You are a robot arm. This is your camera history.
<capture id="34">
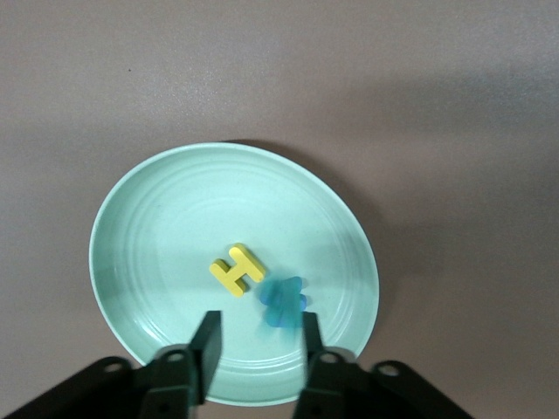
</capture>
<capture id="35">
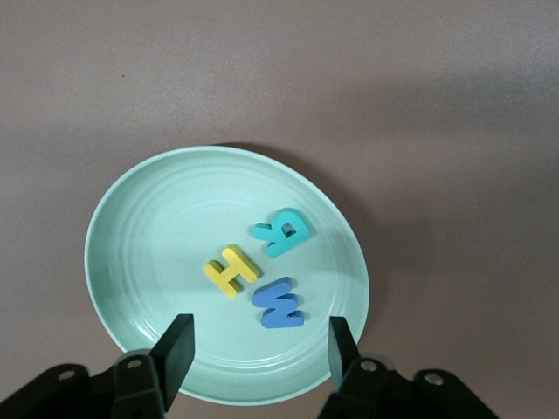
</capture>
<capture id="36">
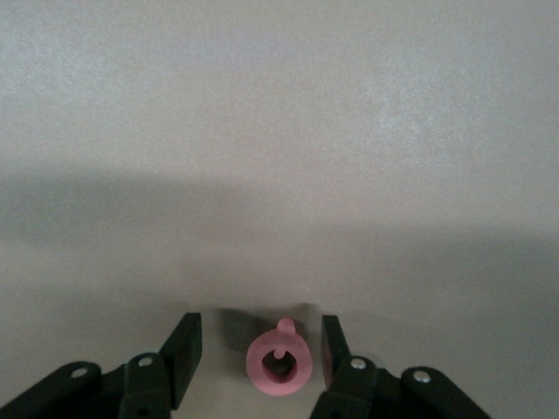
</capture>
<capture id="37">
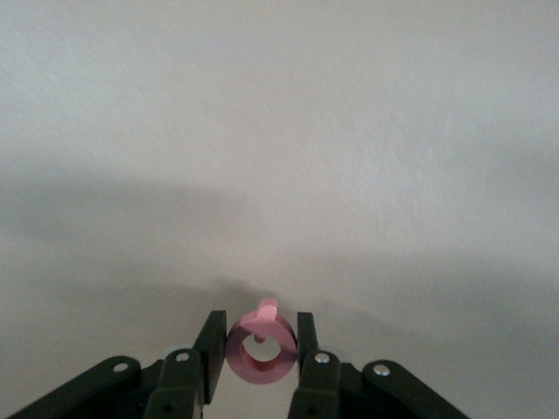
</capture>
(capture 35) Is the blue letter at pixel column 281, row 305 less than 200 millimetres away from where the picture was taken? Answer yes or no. no
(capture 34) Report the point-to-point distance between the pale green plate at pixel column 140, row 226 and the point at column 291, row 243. roughly 110 millimetres
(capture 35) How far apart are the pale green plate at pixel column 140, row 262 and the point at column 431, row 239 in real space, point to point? roughly 212 millimetres
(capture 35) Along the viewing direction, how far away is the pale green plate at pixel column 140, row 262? roughly 258 millimetres
